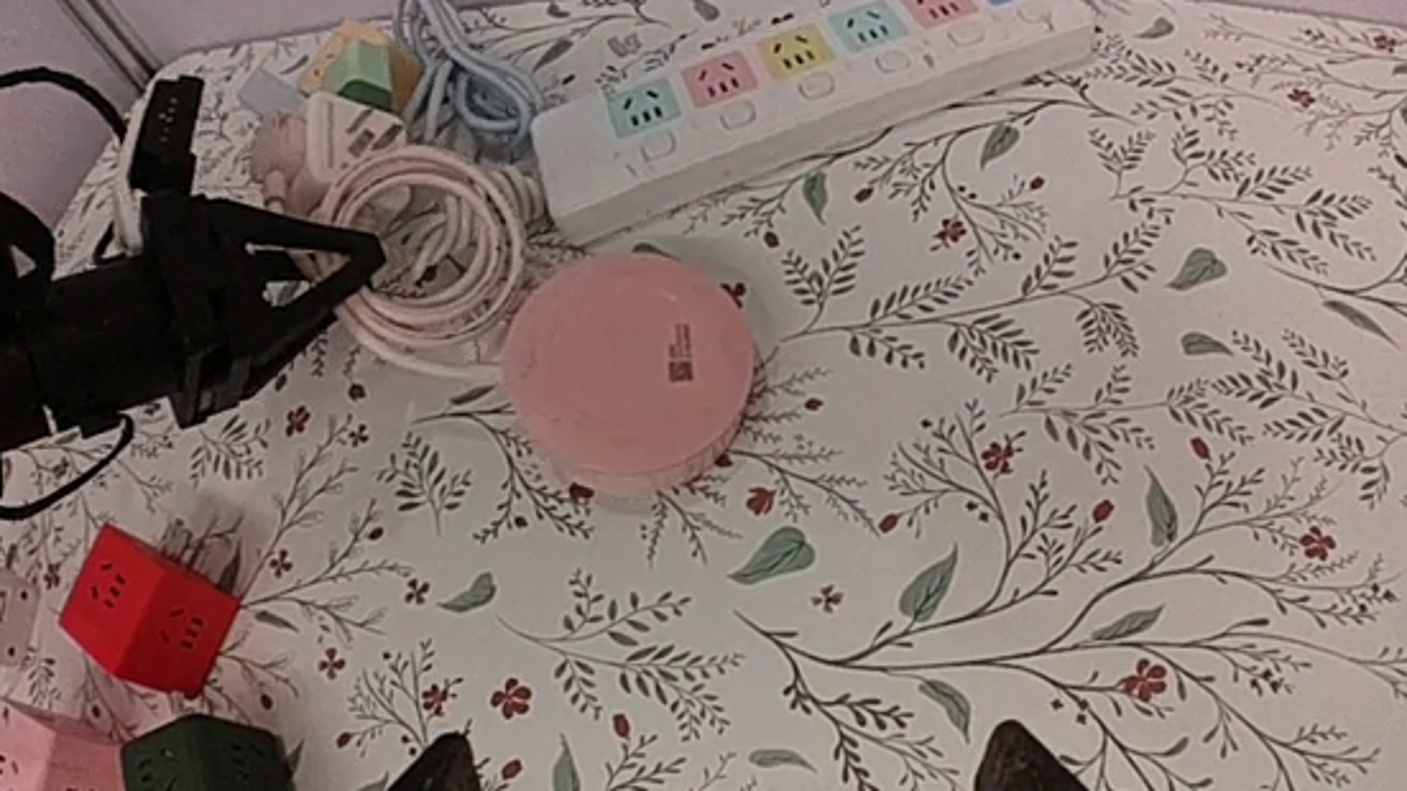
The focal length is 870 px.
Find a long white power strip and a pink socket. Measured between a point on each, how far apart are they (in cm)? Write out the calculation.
Long white power strip: pixel (935, 39), depth ≈ 42.0 cm
Pink socket: pixel (629, 355), depth ≈ 35.1 cm
Offset across the image ≈ 21.6 cm
Depth offset = 42.0 - 35.1 = 6.9 cm
Total distance = √(offset across the image² + depth offset²) = √(21.6² + 6.9²) = 22.7 cm
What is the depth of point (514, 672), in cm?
32.8
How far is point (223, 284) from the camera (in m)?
0.276
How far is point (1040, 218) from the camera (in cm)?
38.5
